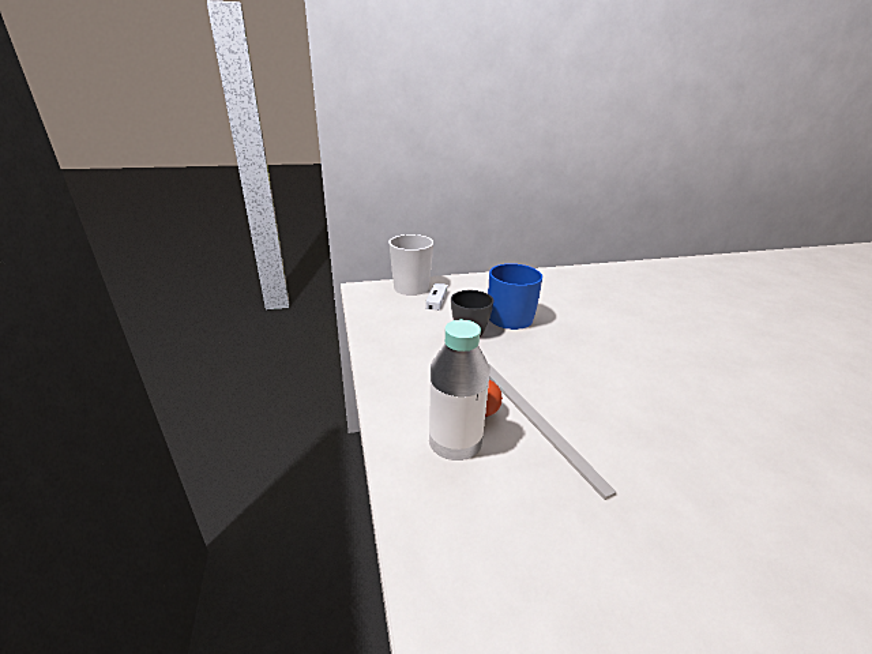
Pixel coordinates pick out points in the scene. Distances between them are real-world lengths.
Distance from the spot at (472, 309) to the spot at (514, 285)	69 millimeters
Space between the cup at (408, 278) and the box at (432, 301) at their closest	9 millimeters
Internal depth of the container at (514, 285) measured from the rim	64 millimeters
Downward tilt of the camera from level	31°
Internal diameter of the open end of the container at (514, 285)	69 millimeters
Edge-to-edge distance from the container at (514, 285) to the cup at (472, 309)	9 millimeters
